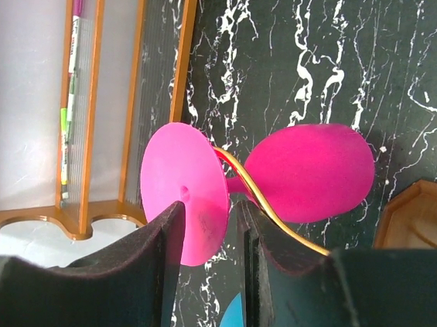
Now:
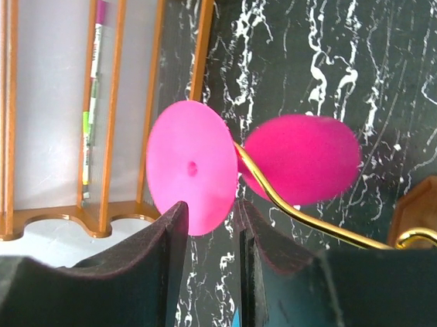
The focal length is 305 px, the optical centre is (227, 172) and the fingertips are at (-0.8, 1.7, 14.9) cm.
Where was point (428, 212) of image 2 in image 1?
[417, 217]
